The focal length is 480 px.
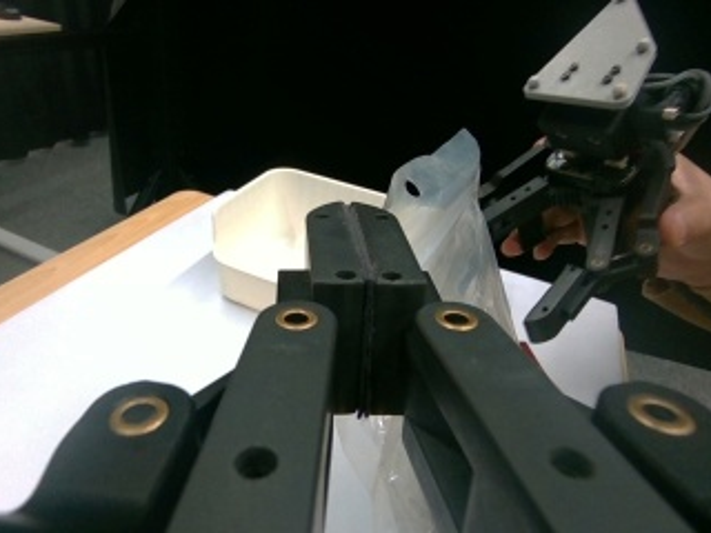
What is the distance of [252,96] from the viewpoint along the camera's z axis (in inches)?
46.52

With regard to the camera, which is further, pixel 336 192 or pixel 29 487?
pixel 336 192

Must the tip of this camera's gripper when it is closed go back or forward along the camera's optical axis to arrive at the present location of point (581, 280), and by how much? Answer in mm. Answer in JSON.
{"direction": "forward", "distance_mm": 143}

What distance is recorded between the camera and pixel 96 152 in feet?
7.675

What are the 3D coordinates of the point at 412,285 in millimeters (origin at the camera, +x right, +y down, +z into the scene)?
(10, 3, 87)

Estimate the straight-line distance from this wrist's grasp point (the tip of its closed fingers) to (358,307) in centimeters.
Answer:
2.4

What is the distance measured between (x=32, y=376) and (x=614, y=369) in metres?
0.500

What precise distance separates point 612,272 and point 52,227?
6.327ft

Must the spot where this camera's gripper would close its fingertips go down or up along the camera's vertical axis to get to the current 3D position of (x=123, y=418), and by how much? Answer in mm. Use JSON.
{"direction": "down", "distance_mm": 23}

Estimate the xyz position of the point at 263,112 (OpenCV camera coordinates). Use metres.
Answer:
(-0.231, -0.385, 1.185)

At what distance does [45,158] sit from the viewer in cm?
219.2

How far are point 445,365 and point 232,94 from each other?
127.0 centimetres

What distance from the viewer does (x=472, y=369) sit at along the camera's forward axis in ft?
0.220

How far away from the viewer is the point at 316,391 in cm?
6.2

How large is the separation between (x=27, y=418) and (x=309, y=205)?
0.325 metres

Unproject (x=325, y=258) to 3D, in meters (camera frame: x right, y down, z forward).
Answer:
(-0.006, -0.002, 0.095)

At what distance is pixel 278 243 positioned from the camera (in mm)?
541

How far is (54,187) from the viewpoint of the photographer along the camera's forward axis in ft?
6.453

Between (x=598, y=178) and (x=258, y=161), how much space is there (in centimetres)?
107.9

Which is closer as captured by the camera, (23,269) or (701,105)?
(701,105)

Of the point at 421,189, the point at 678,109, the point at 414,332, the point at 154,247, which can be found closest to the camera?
the point at 414,332

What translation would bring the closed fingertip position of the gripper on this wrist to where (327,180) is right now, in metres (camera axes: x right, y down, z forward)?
(-0.026, -0.085, 0.398)

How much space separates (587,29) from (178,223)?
469 mm

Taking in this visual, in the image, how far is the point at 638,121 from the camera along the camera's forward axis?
10.32 inches

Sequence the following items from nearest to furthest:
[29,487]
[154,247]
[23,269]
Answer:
[29,487], [154,247], [23,269]

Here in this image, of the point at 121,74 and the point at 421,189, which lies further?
the point at 121,74

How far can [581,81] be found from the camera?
262 mm
